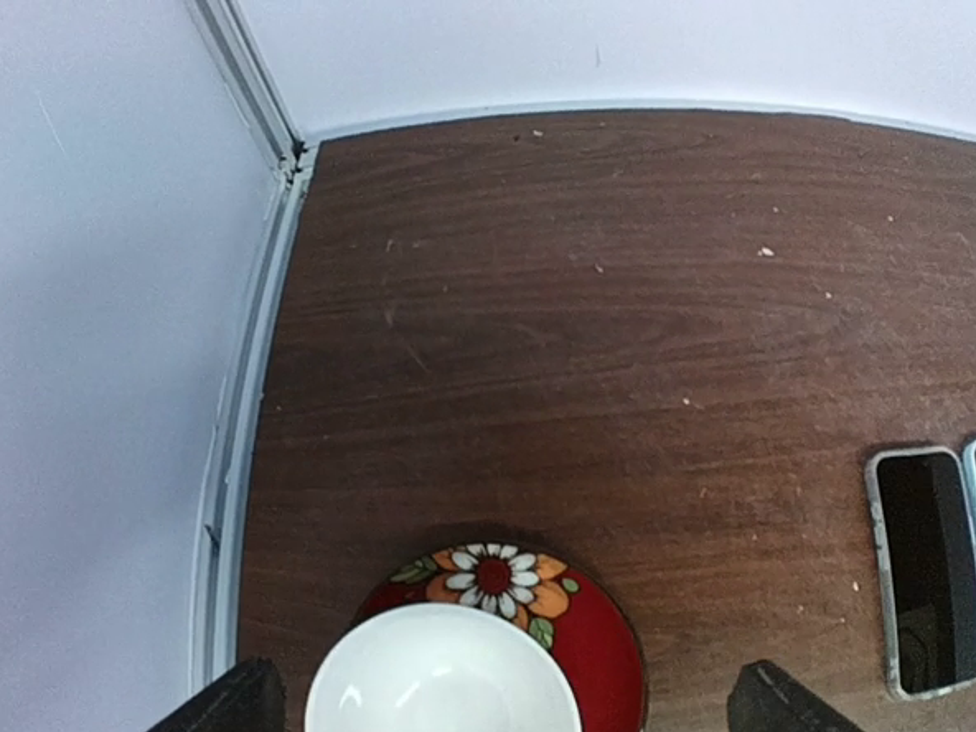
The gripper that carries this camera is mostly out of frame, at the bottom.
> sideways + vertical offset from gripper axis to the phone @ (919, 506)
To line the gripper up with the phone @ (919, 506) in its own frame, it should move 24.9 cm to the right and 7.6 cm down.
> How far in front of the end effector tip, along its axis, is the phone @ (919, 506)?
Roughly 16.0 cm.
